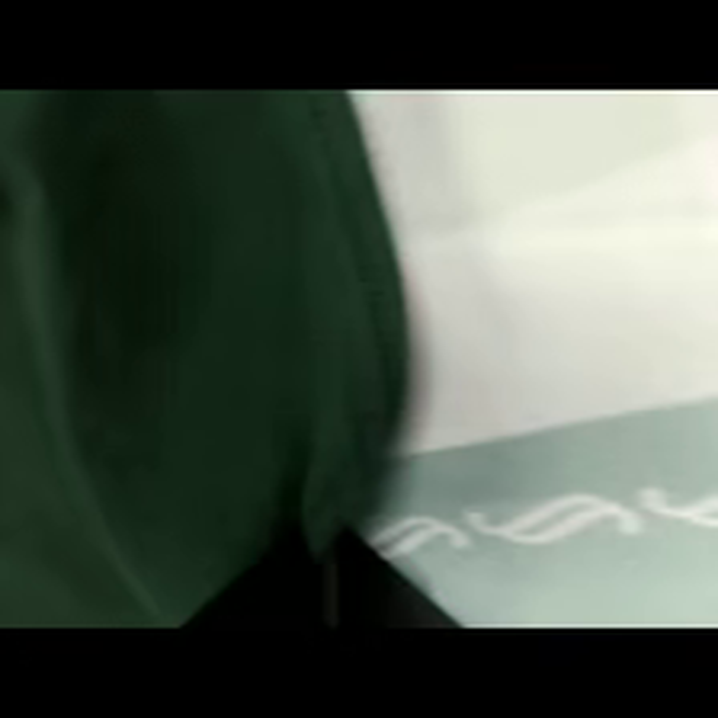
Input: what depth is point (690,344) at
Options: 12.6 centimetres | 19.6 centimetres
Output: 12.6 centimetres
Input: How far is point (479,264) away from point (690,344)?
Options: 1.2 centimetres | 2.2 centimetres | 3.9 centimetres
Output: 3.9 centimetres
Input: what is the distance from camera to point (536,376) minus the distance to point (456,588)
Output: -2.9 centimetres.
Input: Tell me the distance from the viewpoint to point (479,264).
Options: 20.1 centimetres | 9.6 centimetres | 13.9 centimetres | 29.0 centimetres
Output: 13.9 centimetres
